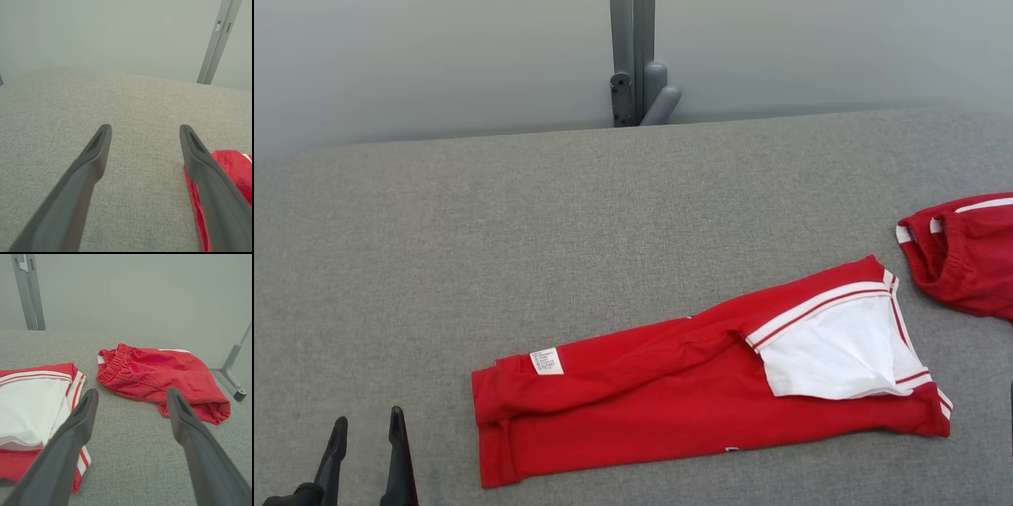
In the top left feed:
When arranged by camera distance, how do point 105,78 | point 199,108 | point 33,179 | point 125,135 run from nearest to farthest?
point 33,179
point 125,135
point 199,108
point 105,78

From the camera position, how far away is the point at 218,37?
62.3 cm

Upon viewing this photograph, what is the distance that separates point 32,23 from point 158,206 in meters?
0.78

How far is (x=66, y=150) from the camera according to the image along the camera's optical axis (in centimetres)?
21.6

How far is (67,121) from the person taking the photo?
0.26 metres

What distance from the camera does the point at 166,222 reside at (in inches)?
6.27

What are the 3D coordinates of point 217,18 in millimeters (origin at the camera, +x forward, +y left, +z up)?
(584, -335, 394)

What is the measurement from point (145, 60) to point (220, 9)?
0.33 meters

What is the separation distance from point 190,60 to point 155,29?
19.4 cm

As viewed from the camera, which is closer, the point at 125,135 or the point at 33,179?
the point at 33,179

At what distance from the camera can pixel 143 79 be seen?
0.39 metres

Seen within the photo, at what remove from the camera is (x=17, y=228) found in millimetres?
153

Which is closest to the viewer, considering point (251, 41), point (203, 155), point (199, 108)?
point (203, 155)

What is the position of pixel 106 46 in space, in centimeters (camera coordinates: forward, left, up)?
(69.1, 7.7, 31.9)

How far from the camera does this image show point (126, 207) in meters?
0.17

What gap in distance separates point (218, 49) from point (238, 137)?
21.96 inches

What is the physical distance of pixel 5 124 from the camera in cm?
24.9

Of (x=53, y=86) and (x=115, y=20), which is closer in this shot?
(x=53, y=86)

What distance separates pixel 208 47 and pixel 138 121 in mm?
583

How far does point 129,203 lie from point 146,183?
0.03 m

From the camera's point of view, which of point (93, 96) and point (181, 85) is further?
point (181, 85)

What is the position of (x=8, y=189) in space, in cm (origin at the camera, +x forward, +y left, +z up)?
(17.8, 11.6, -6.4)

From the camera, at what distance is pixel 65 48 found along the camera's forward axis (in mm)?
709
